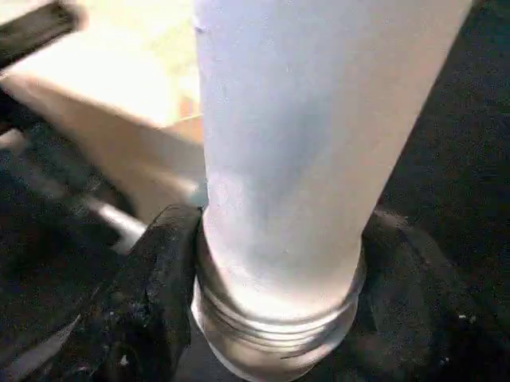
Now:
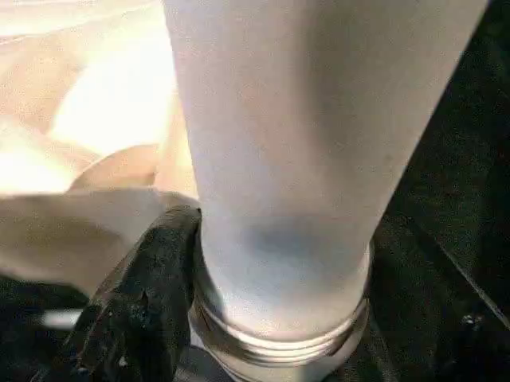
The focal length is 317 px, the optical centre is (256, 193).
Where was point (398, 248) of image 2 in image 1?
on the gripper
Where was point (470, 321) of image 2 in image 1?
on the gripper
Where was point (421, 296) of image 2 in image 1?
on the gripper
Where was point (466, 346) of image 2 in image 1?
on the gripper
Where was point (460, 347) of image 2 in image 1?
on the gripper
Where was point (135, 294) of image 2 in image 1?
on the gripper
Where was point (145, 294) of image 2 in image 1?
on the gripper
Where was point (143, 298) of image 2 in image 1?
on the gripper
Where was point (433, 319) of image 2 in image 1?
on the gripper
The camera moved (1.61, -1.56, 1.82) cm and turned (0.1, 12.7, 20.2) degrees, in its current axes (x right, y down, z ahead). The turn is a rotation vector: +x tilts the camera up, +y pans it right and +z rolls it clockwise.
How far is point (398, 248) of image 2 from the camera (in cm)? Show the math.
Same point in image 1: it moves with the camera, so can't triangulate
Estimated depth ~ 7.4 cm
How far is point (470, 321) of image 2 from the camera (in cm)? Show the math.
Same point in image 1: it moves with the camera, so can't triangulate
Estimated depth ~ 5.8 cm
